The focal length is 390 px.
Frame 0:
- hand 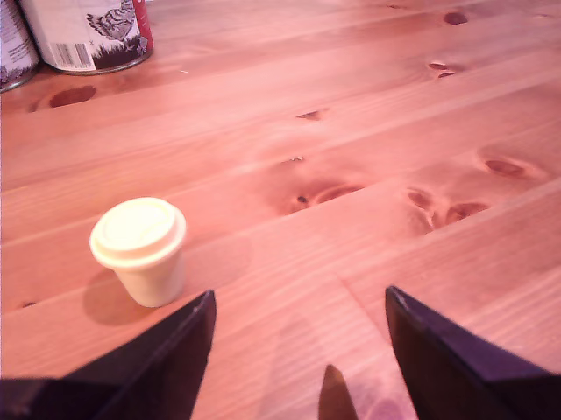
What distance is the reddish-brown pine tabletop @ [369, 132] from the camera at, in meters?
Roughly 0.286 m

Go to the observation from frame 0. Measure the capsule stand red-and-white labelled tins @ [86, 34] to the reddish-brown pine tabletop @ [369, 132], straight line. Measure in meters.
Roughly 0.240 m

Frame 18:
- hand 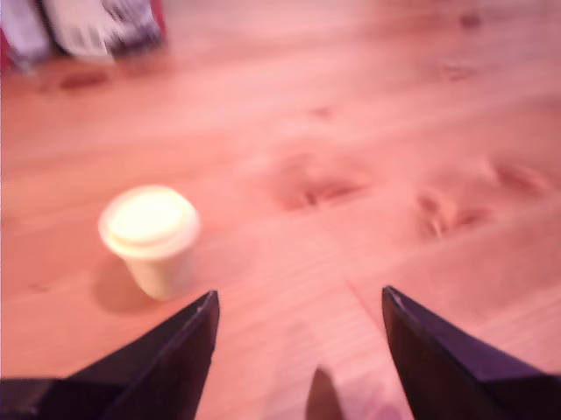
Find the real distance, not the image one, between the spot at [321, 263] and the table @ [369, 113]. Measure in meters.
Roughly 0.148 m

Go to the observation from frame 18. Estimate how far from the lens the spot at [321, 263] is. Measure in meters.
Roughly 0.194 m

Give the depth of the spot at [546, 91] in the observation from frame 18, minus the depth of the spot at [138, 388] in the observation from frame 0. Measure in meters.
0.252 m

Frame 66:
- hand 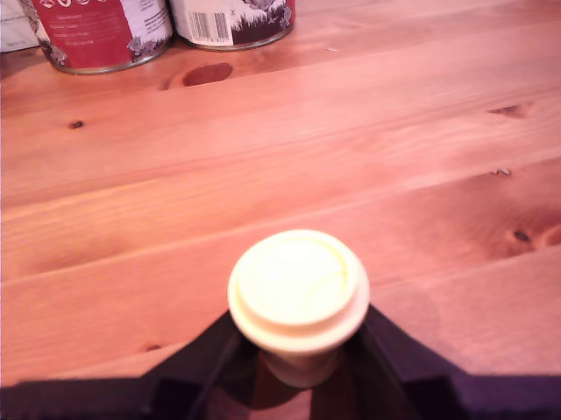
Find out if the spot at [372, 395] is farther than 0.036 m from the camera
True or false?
True

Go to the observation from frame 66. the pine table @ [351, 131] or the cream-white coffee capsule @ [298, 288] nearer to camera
The cream-white coffee capsule

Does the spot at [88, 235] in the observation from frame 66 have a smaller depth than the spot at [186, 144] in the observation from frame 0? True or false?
True

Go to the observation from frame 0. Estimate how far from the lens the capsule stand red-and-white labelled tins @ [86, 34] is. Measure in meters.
Roughly 0.323 m

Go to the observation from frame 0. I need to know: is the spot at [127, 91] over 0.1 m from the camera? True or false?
True

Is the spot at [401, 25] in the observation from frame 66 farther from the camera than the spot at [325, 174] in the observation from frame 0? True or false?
True

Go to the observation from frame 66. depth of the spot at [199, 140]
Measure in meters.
Roughly 0.219 m

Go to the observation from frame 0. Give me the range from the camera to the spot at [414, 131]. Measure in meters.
Roughly 0.287 m

